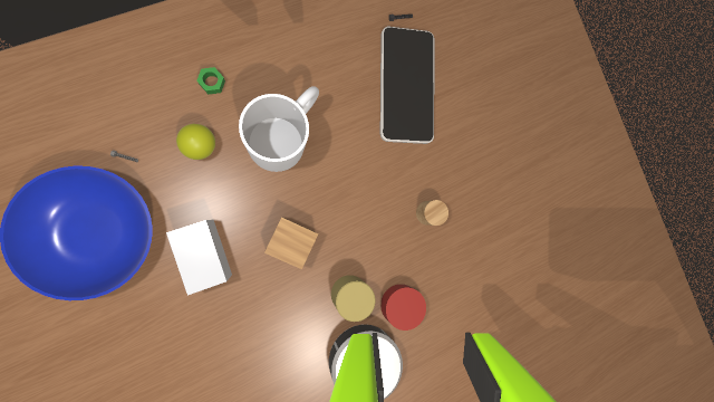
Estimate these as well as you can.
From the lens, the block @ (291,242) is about 40.3 cm away.
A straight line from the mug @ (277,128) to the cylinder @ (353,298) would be 21.9 cm long.
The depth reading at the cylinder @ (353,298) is 40.9 cm.
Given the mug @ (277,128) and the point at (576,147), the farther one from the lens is the point at (576,147).
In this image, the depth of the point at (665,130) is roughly 174.0 cm.
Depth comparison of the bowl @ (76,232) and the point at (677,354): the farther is the point at (677,354).
